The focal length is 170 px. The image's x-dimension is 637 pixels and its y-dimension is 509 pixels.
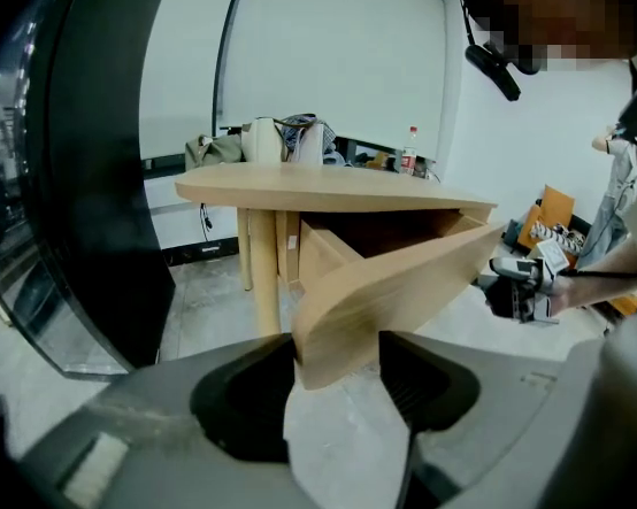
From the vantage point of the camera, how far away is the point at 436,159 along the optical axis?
4.059 feet

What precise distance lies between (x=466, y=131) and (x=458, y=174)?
0.427 metres

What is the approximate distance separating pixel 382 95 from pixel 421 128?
0.459m

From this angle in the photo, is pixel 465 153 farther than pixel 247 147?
Yes

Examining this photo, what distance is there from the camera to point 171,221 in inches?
24.17

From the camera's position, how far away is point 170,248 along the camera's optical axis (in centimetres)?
66.4

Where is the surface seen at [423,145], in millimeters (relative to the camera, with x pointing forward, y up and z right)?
(1147, 919, 879)

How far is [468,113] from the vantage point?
96.3 cm

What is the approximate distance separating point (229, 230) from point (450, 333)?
993mm

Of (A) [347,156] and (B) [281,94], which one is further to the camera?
(A) [347,156]

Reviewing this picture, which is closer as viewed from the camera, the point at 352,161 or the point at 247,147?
the point at 247,147

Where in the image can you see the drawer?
(321, 252)

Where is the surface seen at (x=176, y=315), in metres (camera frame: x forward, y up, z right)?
(0.495, -0.214, -0.488)

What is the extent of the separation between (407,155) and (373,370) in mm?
817

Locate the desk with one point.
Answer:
(304,186)

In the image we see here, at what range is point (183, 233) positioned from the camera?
66.0cm

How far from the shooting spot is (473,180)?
4.537 feet

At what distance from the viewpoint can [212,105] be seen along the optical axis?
1.909 ft

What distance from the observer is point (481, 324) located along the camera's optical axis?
1.664 ft
